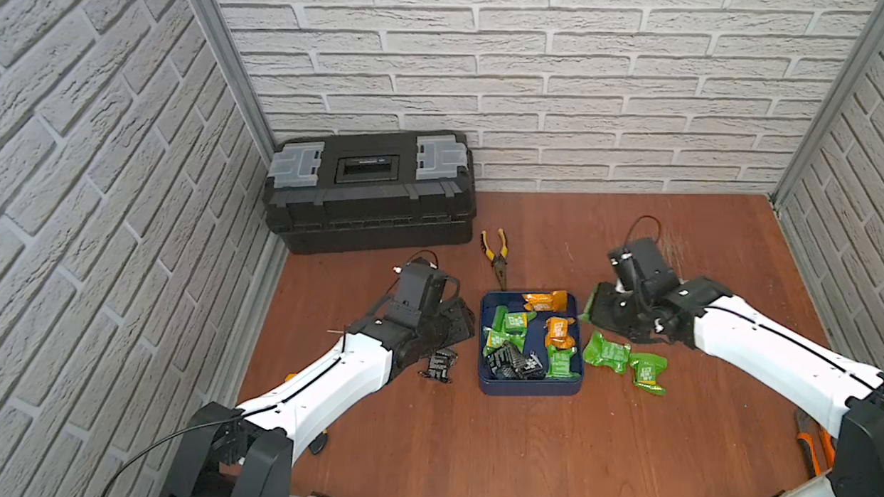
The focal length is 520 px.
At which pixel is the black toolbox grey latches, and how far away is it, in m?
(323, 192), 0.988 m
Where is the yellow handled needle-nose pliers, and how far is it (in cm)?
(499, 262), 110.3 cm
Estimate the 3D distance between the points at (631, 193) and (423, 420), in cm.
71.4
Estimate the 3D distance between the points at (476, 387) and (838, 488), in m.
0.568
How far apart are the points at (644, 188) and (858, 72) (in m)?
0.477
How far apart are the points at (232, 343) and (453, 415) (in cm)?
49.0
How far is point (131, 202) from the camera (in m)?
0.745
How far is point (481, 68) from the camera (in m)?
1.023
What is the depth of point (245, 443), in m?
0.464
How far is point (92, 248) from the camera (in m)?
0.674
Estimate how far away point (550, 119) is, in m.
1.115
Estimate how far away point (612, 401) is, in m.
0.917
